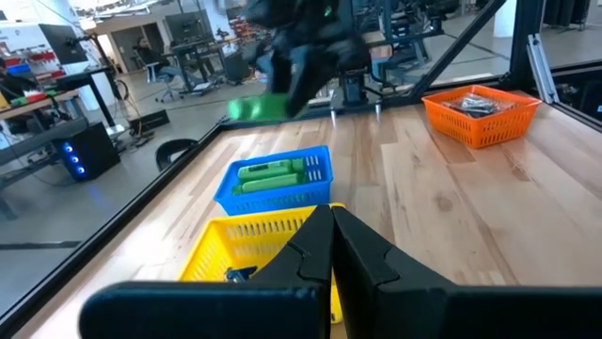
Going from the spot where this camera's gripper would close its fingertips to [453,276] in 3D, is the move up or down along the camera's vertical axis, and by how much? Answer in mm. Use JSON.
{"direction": "down", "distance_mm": 81}

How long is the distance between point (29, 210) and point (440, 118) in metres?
3.676

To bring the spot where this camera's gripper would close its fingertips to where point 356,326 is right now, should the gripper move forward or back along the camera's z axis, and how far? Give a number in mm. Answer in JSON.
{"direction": "back", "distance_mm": 37}

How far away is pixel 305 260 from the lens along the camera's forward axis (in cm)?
6.6

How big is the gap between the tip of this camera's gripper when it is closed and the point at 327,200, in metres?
0.289

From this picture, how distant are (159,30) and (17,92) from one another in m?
2.017

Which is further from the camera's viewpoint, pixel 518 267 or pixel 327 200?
pixel 327 200

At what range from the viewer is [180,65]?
455.3cm

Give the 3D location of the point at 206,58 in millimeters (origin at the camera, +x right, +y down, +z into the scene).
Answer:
(-1442, -1702, 4530)

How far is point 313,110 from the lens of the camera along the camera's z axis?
2.696 feet

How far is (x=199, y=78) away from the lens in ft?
15.349

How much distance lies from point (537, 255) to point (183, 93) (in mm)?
5028

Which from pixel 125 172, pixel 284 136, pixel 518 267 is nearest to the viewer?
pixel 518 267

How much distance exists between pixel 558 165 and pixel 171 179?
668 millimetres

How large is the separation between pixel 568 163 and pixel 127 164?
12.789 feet

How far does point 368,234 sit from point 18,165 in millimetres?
4542

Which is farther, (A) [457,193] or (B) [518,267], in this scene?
(A) [457,193]

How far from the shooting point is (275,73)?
0.375 m

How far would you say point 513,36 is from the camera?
2.186 ft

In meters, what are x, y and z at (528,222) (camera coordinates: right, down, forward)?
(0.249, 0.055, 0.334)

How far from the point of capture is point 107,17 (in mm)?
3986

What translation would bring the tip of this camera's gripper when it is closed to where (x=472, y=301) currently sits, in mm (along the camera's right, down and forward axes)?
(9, -4, -75)

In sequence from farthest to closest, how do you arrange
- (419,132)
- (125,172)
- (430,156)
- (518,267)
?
(125,172), (419,132), (430,156), (518,267)

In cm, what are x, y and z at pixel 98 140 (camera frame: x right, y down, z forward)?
(-229.5, -36.1, 338.6)

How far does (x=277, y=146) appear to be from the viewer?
693mm

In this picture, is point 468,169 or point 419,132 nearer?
point 468,169

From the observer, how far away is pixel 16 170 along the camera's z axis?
327.7 cm
